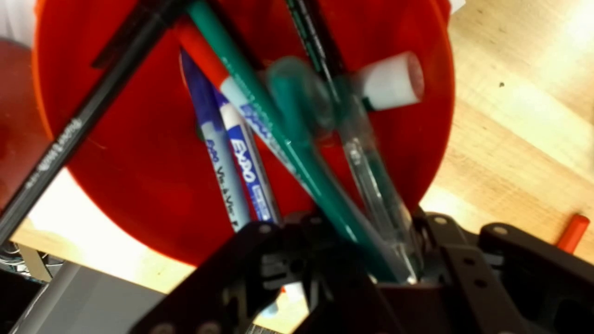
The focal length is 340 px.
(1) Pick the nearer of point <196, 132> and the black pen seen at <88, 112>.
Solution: That's the black pen seen at <88, 112>.
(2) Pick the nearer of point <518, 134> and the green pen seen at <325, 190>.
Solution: That's the green pen seen at <325, 190>.
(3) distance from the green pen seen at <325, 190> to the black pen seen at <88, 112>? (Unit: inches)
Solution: ~3.1 in
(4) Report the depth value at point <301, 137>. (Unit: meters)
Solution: Approximately 0.113 m.
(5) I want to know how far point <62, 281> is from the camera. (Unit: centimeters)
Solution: It's roughly 98.6 cm from the lens.
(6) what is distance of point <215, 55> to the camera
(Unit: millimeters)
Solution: It's roughly 116 mm from the lens.
